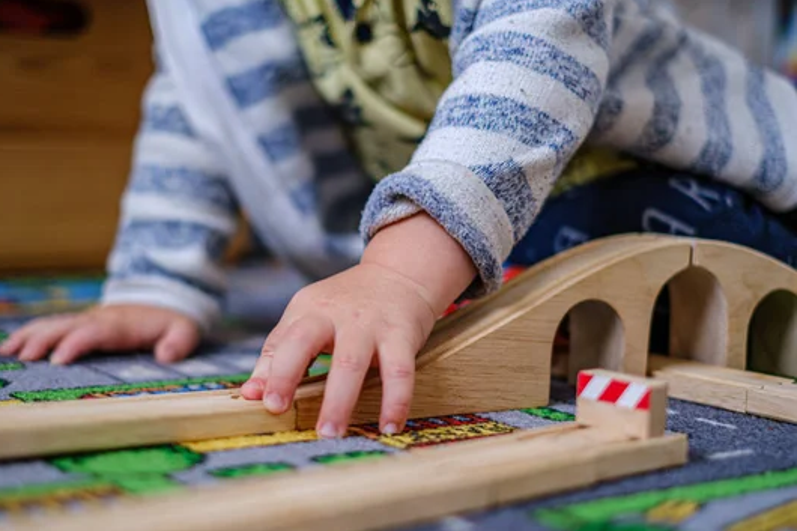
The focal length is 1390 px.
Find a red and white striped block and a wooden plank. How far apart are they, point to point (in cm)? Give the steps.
Red and white striped block: at (614, 391), depth ≈ 58.1 cm
Wooden plank: at (112, 426), depth ≈ 56.2 cm
Gap in the image plane ≈ 20.8 cm
Depth gap = 58.1 - 56.2 = 1.9 cm
Distance = √(gap in the image plane² + depth gap²) = √(20.8² + 1.9²) = 20.9 cm
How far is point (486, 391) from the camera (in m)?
0.659
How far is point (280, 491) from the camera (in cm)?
48.6
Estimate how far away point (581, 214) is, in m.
0.851
